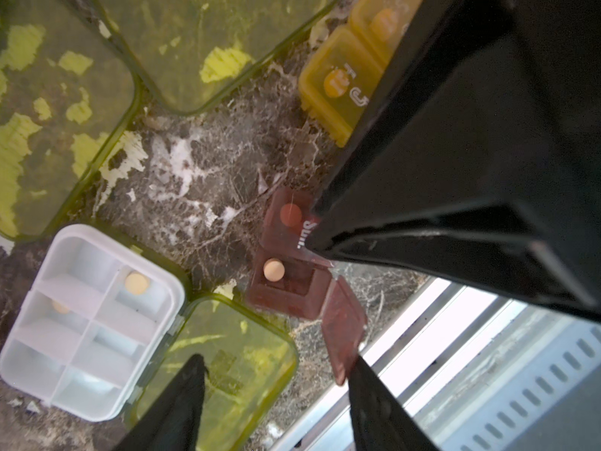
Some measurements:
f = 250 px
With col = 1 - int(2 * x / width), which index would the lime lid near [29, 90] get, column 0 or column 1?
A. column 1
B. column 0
A

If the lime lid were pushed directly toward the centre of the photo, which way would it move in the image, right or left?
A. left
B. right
B

